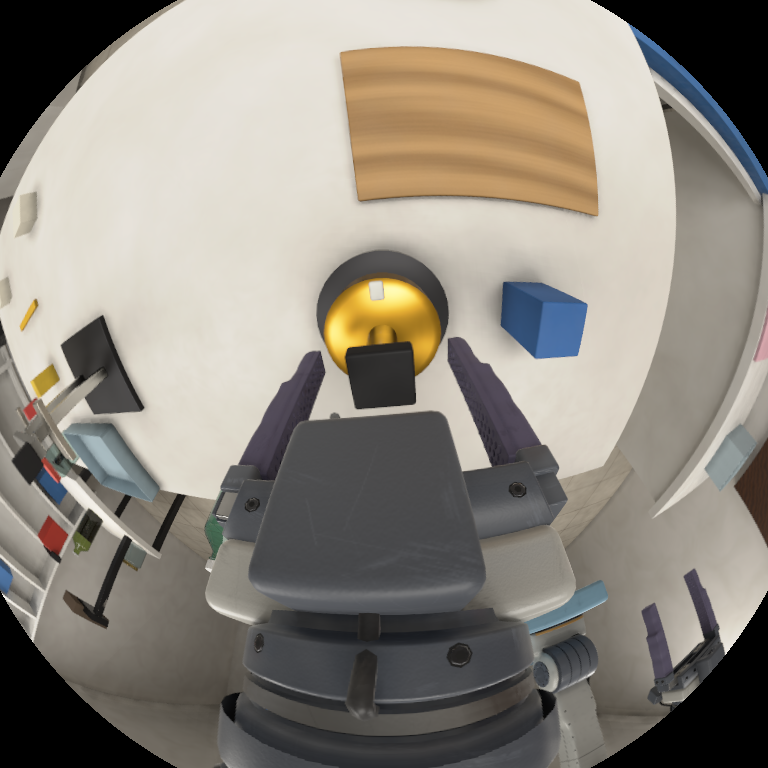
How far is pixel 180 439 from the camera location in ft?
1.186

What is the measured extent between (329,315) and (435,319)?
0.078m

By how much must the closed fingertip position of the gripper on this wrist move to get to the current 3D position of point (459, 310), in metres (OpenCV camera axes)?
(0.077, -0.056, 0.086)

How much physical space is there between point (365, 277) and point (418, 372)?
0.086 m

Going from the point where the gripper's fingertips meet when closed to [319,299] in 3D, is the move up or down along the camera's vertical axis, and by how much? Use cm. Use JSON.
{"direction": "up", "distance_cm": 5.8}

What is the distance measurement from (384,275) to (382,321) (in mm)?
35

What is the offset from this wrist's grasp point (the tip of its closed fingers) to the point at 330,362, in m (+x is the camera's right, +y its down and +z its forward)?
(-0.060, -0.005, 0.118)

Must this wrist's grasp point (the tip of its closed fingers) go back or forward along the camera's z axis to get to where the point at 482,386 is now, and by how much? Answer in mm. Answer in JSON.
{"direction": "back", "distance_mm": 57}

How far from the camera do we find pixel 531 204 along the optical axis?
189 mm

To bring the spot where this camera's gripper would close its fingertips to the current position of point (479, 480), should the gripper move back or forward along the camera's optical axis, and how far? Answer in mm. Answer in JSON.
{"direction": "back", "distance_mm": 109}

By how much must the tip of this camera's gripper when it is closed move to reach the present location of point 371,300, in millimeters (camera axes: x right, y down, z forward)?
(-9, -40, 11)

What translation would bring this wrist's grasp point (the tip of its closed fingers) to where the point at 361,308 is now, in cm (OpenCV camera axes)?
(-1.7, -3.5, 1.4)

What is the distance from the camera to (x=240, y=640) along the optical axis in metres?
2.871

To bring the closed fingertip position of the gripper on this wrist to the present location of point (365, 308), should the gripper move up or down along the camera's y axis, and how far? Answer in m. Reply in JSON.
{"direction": "up", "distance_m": 0.035}

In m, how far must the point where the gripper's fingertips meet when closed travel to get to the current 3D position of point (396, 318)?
0.035

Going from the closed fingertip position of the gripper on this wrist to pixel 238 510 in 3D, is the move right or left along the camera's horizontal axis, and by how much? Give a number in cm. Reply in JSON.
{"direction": "left", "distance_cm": 3.9}

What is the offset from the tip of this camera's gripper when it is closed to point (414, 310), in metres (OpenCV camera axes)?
(0.021, -0.034, 0.015)

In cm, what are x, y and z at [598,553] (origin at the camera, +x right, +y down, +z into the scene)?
(270.8, 214.0, 202.6)

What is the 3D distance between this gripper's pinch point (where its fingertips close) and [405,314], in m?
0.039

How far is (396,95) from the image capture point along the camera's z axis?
130 mm
